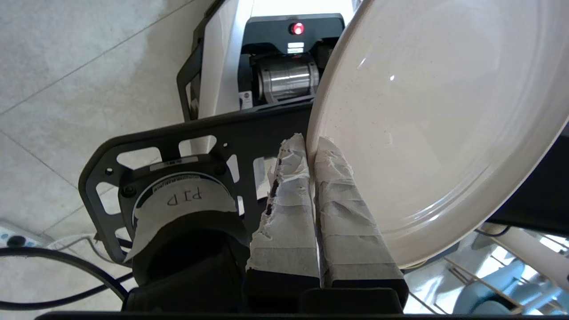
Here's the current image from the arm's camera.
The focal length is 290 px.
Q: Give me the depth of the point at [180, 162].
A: That's 0.251 m.
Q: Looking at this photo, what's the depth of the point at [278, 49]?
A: Maybe 0.715 m.
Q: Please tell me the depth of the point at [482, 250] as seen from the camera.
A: Its depth is about 2.453 m.
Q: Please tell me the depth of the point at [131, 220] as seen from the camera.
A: The camera is 0.240 m from the point at [131, 220].
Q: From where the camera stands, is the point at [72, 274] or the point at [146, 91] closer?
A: The closer one is the point at [146, 91].
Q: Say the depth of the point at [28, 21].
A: Its depth is about 0.674 m.
